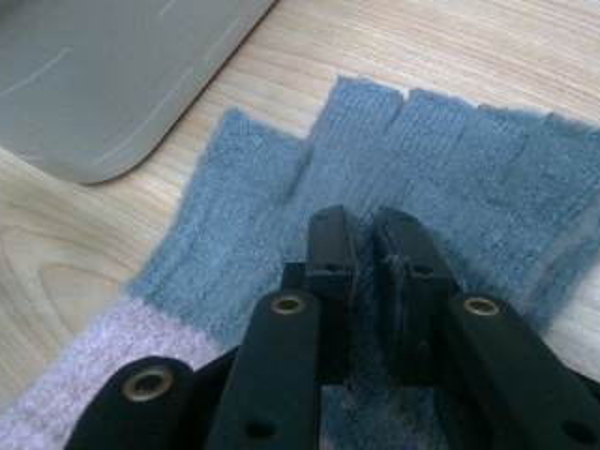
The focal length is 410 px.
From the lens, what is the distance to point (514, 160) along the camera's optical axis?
110mm

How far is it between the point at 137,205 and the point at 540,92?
150 millimetres

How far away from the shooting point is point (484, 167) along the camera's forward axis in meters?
0.111

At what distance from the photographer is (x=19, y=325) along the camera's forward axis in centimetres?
14.5

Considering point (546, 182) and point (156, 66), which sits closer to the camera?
point (546, 182)

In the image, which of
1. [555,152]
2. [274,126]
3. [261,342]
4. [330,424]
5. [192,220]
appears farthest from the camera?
[274,126]

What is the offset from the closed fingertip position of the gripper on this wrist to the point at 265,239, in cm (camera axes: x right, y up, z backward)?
(-2.4, 0.2, -0.6)

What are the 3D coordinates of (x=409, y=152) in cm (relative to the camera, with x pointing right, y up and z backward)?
(3.3, 2.2, -12.1)

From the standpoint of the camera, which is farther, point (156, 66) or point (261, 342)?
point (156, 66)

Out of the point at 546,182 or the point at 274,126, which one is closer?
the point at 546,182

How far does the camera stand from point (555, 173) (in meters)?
0.104

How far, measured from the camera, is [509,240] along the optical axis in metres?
0.097

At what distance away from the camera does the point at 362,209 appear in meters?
0.114

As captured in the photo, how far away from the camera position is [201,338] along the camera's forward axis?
108 mm

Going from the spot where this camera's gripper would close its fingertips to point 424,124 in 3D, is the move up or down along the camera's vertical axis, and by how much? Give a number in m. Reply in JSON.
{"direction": "up", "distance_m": 0.037}

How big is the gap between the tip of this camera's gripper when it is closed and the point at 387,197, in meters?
0.018

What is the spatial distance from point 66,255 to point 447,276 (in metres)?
0.136

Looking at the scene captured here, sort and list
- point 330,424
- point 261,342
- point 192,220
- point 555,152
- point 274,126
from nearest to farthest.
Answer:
point 261,342 → point 330,424 → point 555,152 → point 192,220 → point 274,126

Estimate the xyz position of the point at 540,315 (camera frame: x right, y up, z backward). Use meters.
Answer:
(0.056, -0.021, -0.091)

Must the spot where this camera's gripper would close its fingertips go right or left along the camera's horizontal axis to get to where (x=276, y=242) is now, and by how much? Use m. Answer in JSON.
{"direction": "left", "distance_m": 0.021}

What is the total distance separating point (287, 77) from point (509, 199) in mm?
99

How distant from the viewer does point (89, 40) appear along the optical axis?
0.383ft

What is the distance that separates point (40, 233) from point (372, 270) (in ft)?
0.431

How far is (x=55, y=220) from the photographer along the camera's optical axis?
159 millimetres

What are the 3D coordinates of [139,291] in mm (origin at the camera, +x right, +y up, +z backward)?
(-48, -20, -125)

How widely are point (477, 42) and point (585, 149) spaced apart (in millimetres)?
67

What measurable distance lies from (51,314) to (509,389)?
14.6cm
